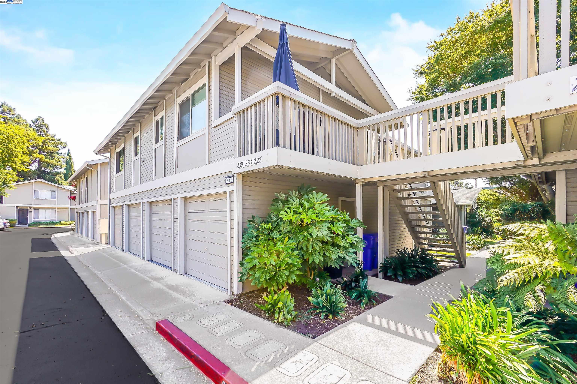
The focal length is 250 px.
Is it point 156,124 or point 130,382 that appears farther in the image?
point 156,124

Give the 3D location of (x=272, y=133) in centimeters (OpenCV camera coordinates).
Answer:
(-27, -95, 409)

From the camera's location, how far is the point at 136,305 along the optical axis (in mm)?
4688

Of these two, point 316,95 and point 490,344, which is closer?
point 490,344

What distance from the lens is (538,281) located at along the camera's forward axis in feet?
8.35

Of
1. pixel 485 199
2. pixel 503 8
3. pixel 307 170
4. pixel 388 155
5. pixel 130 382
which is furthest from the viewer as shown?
pixel 485 199

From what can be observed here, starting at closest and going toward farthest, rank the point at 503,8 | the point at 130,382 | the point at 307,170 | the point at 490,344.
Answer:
1. the point at 490,344
2. the point at 130,382
3. the point at 307,170
4. the point at 503,8

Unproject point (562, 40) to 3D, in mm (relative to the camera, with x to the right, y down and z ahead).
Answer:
(2104, -1169, 1939)

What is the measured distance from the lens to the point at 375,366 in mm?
2613

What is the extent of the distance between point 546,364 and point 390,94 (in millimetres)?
8308

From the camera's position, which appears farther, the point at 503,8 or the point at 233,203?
the point at 503,8

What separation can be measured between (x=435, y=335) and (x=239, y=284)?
329 cm

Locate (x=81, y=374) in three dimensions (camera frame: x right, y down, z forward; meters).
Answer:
(-2.26, 2.00, 2.75)

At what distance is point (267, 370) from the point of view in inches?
102

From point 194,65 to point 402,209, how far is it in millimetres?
6564

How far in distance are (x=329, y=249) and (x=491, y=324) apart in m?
2.20

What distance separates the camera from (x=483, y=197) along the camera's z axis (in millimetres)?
14500

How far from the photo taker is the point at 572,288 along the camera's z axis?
2281 millimetres

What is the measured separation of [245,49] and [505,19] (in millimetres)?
10771

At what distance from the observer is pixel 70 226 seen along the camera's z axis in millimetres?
30484

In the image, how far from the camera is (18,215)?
31047 mm

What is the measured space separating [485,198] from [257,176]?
15.0 m

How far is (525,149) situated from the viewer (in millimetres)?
3309
